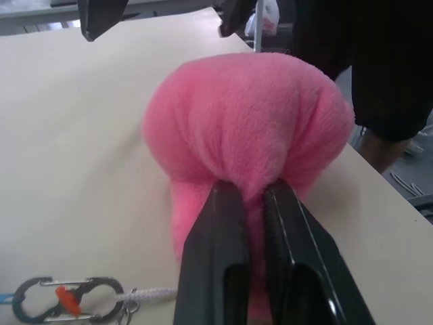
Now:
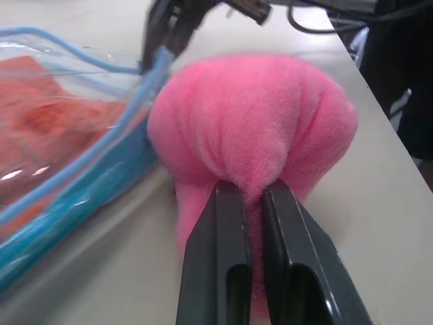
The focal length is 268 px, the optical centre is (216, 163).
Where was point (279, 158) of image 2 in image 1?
moved
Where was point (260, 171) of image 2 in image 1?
moved
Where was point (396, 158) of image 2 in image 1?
[375, 210]
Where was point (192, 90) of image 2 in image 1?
moved
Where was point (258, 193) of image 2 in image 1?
moved
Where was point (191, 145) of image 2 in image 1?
moved
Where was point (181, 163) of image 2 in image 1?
moved
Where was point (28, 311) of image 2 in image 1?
out of view
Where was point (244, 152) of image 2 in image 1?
moved
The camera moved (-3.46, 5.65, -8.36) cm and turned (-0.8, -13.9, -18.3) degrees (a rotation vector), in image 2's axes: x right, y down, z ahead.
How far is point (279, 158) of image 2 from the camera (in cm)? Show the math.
In image 1: it moved, so can't triangulate
Estimated depth ≈ 7.9 cm
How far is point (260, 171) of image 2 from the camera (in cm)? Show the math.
In image 1: it moved, so can't triangulate
Estimated depth ≈ 7.7 cm
